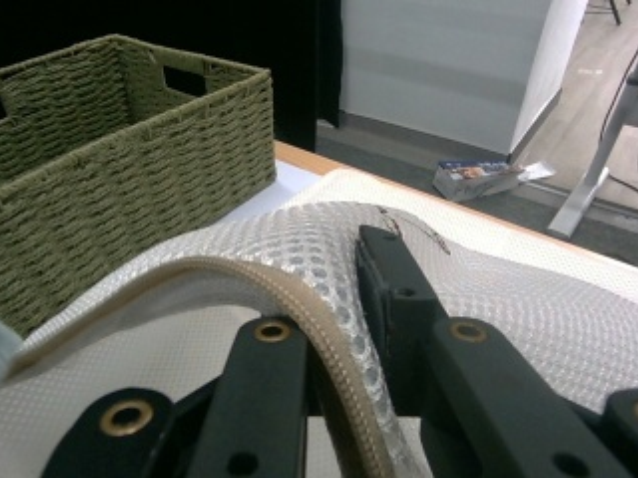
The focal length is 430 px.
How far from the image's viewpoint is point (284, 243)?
10.6cm

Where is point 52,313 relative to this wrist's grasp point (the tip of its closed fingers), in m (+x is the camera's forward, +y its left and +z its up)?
(0.189, 0.195, -0.047)

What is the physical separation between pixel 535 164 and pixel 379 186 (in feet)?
4.64

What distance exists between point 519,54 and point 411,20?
0.37 m

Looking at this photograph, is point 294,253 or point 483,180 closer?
point 294,253

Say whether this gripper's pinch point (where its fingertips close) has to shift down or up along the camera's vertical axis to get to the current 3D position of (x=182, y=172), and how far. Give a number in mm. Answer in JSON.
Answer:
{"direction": "up", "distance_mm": 61}

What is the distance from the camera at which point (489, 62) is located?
1.41 m

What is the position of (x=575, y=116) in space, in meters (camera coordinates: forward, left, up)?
(1.911, -1.115, 0.535)

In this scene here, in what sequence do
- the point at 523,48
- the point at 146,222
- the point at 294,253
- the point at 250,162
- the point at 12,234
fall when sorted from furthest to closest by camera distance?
the point at 523,48, the point at 250,162, the point at 146,222, the point at 12,234, the point at 294,253

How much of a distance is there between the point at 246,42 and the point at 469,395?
4.300ft

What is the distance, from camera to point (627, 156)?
5.499 ft

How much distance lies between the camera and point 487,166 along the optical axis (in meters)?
1.50

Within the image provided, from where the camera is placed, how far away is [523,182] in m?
1.54

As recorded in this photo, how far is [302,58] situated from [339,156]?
505 millimetres

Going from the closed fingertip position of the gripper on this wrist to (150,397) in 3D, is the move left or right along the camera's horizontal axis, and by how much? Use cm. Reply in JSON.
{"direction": "left", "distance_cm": 2.9}

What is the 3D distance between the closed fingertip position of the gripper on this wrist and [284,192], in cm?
34.0

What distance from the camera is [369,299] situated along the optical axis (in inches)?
3.52

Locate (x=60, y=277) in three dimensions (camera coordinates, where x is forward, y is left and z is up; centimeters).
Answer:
(29.9, 18.2, -2.7)

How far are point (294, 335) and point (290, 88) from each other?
128.1 centimetres

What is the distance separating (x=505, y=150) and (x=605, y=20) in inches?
84.83

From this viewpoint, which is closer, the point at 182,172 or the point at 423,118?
the point at 182,172

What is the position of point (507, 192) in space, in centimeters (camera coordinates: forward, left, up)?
(152.1, -65.2, 16.3)

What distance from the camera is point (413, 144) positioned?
169.6 cm

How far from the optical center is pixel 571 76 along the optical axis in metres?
2.23

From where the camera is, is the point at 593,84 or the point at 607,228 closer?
the point at 607,228

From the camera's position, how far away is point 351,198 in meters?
0.43

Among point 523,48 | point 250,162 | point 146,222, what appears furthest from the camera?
point 523,48
